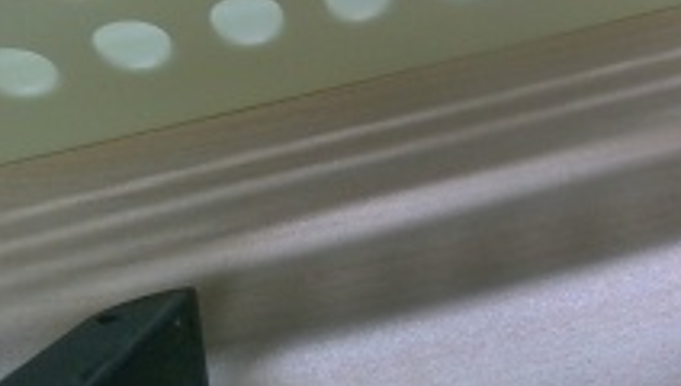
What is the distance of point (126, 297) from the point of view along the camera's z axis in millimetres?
111

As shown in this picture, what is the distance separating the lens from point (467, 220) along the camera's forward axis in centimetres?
10.6

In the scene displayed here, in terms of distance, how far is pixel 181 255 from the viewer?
11.2cm

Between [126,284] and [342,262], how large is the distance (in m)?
0.032

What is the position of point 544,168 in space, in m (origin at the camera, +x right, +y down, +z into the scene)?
(0.032, -0.004, 0.108)

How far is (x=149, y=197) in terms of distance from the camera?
0.117m

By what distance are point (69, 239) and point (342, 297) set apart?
0.044 m

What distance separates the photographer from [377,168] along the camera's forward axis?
11.3 centimetres

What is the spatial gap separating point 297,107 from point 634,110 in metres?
0.055

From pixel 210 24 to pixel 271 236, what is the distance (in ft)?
0.105

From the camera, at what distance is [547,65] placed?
0.378 ft

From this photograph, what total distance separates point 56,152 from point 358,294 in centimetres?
5.5

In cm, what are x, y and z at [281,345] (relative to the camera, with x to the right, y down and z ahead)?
(-0.8, 2.2, 10.3)

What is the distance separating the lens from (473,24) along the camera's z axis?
0.107m

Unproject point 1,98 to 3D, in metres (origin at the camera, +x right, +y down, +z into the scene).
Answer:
(-0.043, -0.012, 0.103)

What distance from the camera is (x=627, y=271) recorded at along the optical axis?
3.87 inches

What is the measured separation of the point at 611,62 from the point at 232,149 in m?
0.064

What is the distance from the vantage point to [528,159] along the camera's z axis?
109mm
